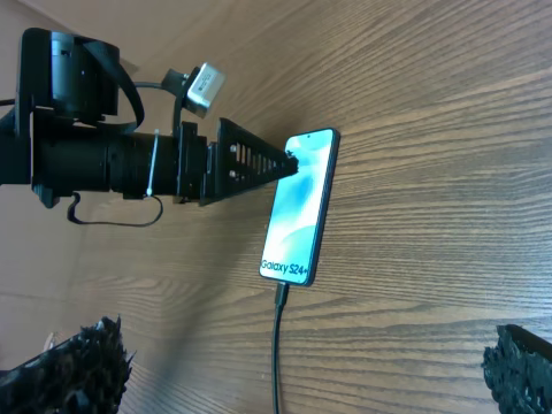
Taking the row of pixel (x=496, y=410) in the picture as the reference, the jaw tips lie above it.
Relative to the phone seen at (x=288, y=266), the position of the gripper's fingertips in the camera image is lower.
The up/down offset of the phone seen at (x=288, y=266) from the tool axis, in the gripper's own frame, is 134 millimetres down.
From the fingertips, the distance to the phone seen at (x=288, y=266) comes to 273 millimetres.
